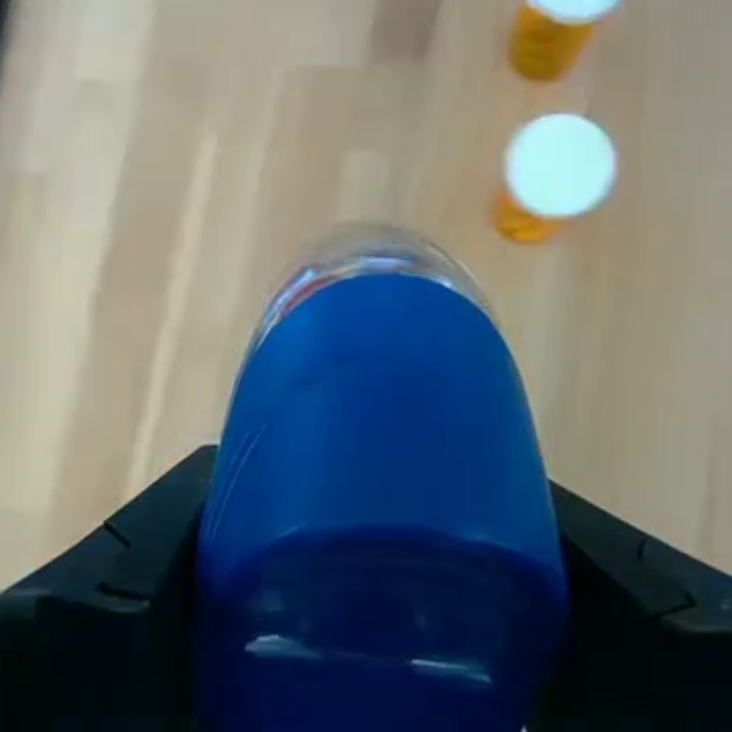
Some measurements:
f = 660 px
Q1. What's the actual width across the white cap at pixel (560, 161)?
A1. I'd say 47 mm.

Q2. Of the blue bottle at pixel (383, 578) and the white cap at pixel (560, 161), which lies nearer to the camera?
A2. The blue bottle is the nearer one.

